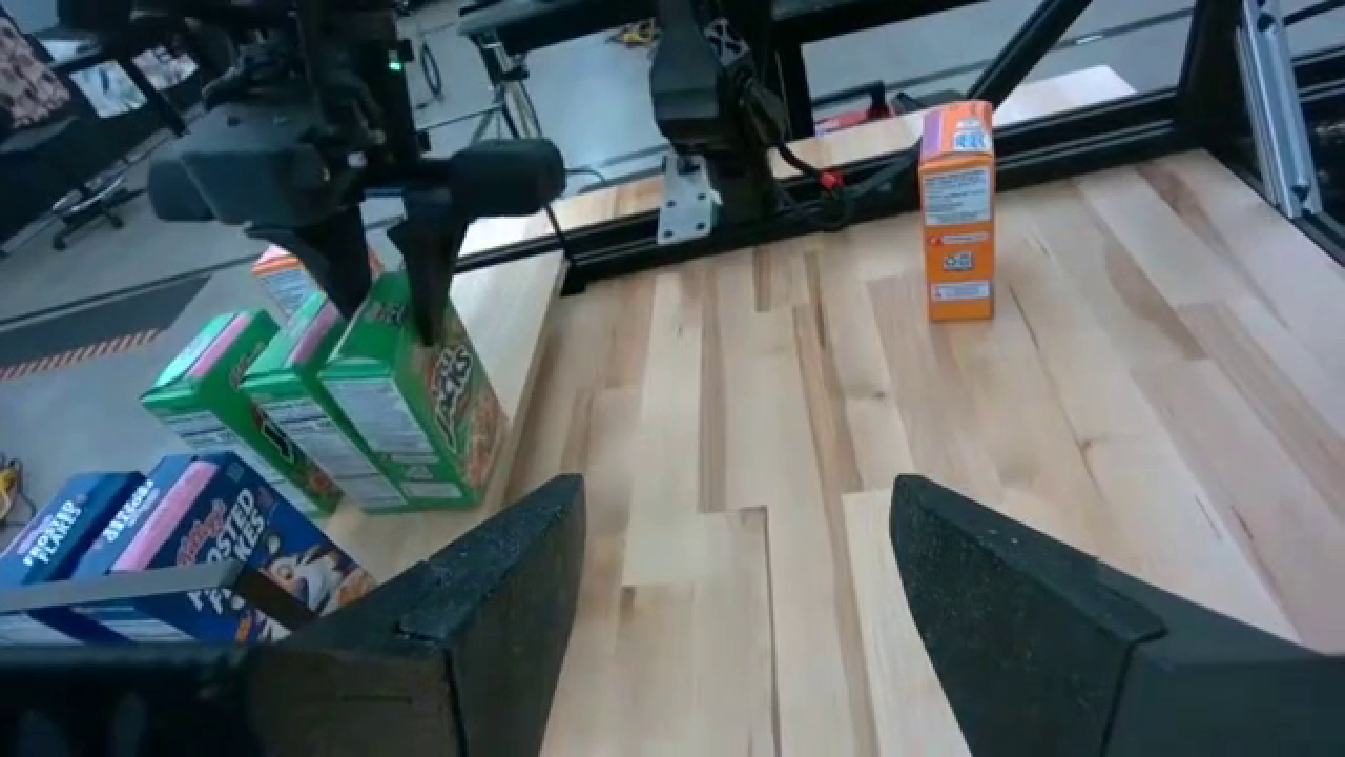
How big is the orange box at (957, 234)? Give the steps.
Actual size ≈ 13.8 cm
Endpoints: (957, 104), (957, 318)
Apparent size = 318 - 104 = 214 px
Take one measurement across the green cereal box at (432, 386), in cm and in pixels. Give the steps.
Actual size ≈ 8.1 cm
Endpoints: (363, 436), (476, 356)
Apparent size = √((476 - 363)² + (436 - 356)²) = 138 px
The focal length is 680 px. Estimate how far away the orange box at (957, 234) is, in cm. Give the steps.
Distance = focal length × actual size / apparent size = 680 × 13.8 / 214 = 43.9 cm
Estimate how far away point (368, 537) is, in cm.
41.9
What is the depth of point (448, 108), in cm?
369.4
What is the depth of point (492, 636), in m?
0.068
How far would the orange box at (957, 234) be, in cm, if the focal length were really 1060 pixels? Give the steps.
Distance = focal length × actual size / apparent size = 1060 × 13.8 / 214 = 68.4 cm
